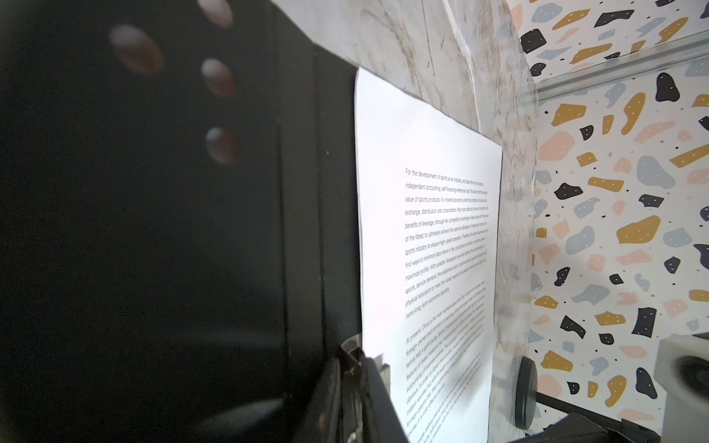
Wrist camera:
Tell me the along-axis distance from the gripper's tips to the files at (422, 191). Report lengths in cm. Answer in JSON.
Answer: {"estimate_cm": 7.6}
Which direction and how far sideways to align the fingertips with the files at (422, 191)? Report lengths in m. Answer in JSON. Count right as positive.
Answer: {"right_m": 0.044}
